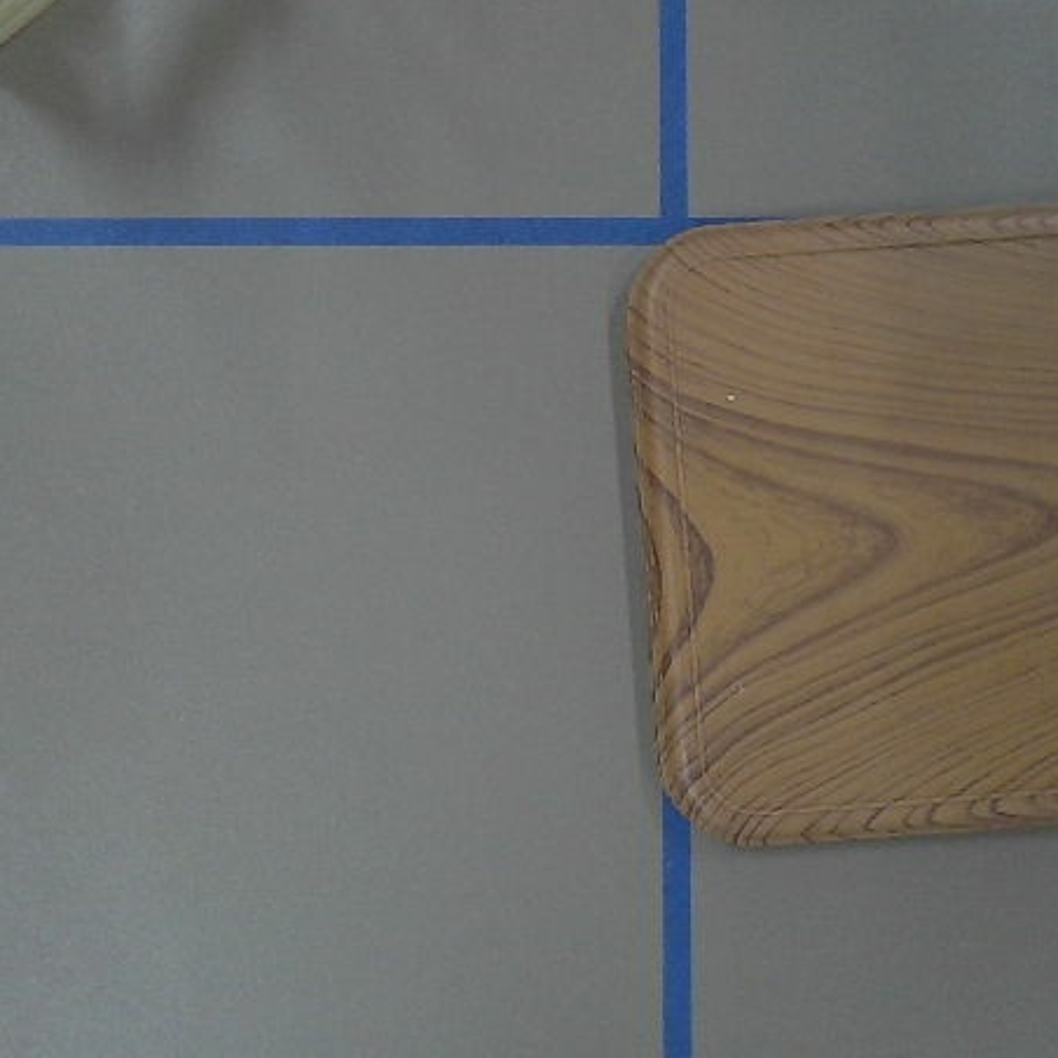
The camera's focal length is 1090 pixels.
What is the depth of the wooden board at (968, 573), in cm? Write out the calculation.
Real size ≈ 21.1 cm
Endpoints: (945, 216), (985, 826)
Size in pixels = √((985 - 945)² + (826 - 216)²) = 611 px
Depth = focal length · real size / size in pixels = 1090 · 21.1 / 611 = 37.6 cm
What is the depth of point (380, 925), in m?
0.38
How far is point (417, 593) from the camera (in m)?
0.39
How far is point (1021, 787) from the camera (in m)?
0.37
